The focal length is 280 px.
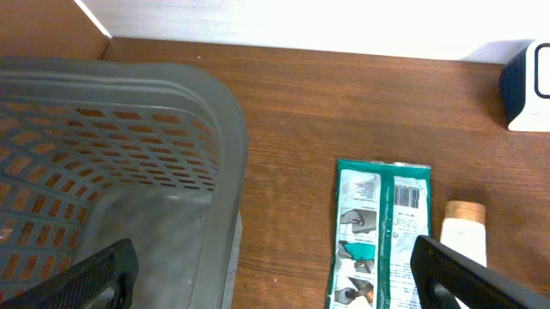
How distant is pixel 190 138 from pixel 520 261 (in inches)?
18.87

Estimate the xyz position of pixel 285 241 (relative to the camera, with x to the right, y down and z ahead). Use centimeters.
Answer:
(1.4, 13.1, 42.3)

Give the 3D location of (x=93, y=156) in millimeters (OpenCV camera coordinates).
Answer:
(-237, 2, 358)

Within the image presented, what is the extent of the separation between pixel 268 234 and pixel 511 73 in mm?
483

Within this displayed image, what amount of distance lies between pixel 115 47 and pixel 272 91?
361mm

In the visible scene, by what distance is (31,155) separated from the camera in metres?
0.302

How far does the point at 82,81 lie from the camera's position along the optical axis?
0.199 m

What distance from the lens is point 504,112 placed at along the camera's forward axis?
47.9 centimetres

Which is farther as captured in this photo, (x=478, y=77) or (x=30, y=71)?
(x=478, y=77)

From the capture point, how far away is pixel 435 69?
523 millimetres

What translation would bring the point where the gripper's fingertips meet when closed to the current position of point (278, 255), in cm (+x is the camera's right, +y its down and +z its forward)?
(0.4, 11.6, 32.1)

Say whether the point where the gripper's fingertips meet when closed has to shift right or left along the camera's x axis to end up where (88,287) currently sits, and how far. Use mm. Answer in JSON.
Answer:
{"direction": "left", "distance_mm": 48}

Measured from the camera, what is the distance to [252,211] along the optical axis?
442mm

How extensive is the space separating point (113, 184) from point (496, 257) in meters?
0.593

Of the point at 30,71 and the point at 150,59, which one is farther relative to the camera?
the point at 150,59

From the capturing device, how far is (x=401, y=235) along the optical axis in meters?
0.401

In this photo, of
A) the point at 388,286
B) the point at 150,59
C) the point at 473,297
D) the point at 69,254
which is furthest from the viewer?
the point at 150,59

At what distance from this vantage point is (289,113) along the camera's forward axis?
0.506 meters

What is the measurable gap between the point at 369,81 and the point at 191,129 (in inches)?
15.51

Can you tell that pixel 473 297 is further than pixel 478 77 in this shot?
No

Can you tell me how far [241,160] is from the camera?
0.161 meters

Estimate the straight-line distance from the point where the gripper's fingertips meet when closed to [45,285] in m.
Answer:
0.061

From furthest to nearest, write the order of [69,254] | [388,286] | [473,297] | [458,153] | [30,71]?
[458,153], [69,254], [388,286], [30,71], [473,297]

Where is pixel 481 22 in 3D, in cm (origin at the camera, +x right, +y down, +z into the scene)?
(33.7, -21.8, 45.3)

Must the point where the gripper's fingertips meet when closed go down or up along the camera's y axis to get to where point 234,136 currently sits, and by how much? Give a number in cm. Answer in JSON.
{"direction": "up", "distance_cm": 4.5}

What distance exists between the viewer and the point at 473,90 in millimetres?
502

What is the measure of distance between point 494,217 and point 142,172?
0.525 metres
